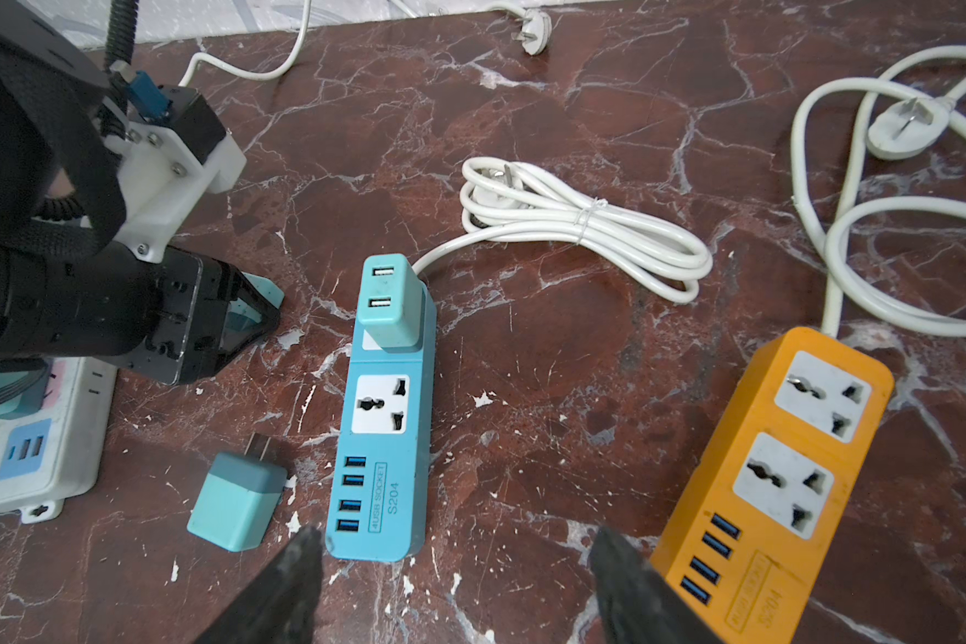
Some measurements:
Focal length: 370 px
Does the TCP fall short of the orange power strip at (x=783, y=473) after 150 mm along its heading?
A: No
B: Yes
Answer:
A
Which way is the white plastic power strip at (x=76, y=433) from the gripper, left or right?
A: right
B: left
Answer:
B
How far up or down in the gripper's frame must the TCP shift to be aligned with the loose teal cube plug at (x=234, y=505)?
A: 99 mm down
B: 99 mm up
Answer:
A
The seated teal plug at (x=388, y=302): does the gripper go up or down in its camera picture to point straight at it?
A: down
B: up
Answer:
B
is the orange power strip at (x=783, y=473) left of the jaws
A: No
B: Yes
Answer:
A
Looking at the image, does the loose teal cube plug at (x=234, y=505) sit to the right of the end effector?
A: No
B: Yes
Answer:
A
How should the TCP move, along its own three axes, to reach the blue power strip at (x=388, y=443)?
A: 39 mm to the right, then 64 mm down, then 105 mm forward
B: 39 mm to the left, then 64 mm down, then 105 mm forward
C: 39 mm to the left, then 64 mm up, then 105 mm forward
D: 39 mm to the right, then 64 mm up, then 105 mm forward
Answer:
B
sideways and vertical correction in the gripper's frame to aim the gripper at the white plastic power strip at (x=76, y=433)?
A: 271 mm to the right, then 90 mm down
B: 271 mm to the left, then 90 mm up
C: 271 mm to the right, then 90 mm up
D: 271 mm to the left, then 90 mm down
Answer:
D
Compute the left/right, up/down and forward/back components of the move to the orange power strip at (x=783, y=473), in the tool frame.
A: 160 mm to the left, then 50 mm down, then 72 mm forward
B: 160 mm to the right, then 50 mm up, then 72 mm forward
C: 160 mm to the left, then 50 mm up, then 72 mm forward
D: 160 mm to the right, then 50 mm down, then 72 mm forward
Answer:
D
